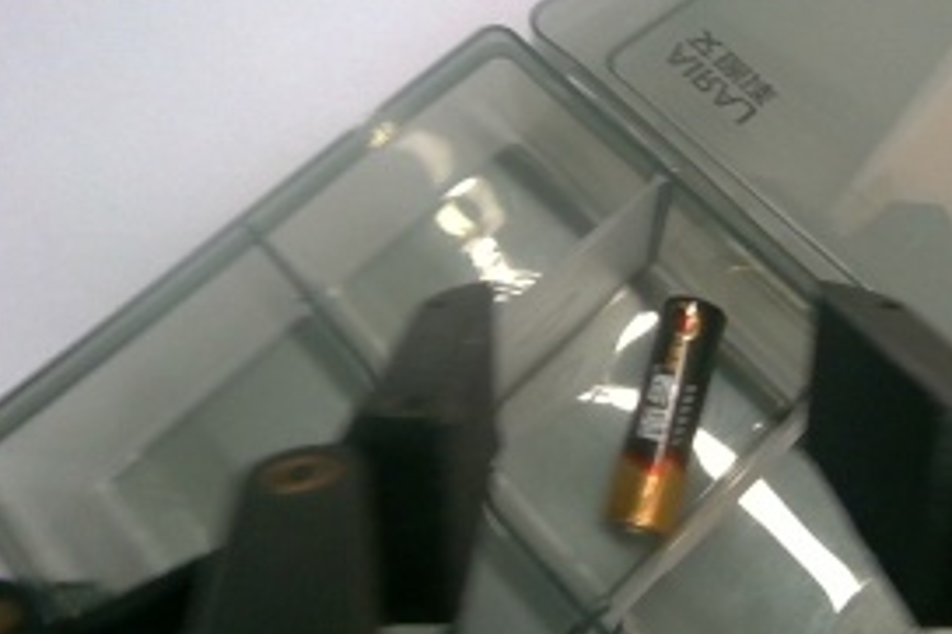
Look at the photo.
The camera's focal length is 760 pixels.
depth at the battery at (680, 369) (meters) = 0.16
